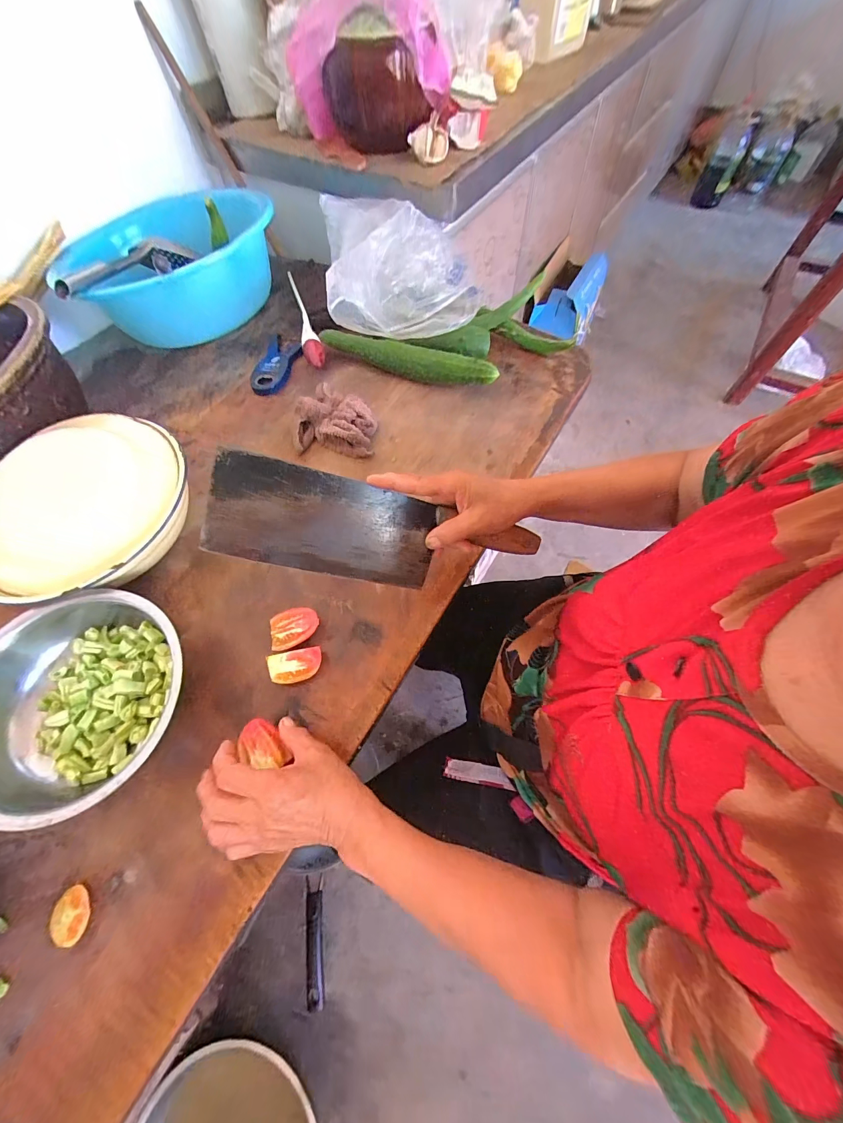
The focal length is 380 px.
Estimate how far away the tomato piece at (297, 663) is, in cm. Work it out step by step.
Opposite edges: (268, 672), (321, 661)
True span ≈ 6.0 cm
Span in pixels = √((321 − 268)² + (672 − 661)²) = 54 px
Depth = focal length × true span / span in pixels = 380 × 6.0 / 54 = 42.2 cm
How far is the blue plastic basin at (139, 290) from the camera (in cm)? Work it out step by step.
Opposite edges: (47, 284), (268, 247)
True span ≈ 41.9 cm
Span in pixels = √((268 − 47)² + (284 − 247)²) = 224 px
Depth = focal length × true span / span in pixels = 380 × 41.9 / 224 = 71.1 cm
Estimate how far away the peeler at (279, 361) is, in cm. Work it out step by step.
Opposite edges: (287, 341), (260, 396)
True span ≈ 10.5 cm
Span in pixels = √((287 − 260)² + (396 − 341)²) = 61 px
Depth = focal length × true span / span in pixels = 380 × 10.5 / 61 = 65.4 cm
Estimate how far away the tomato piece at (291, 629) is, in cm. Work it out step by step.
Opposite edges: (269, 624), (319, 624)
True span ≈ 5.8 cm
Span in pixels = 319 − 269 = 50 px
Depth = focal length × true span / span in pixels = 380 × 5.8 / 50 = 44.1 cm
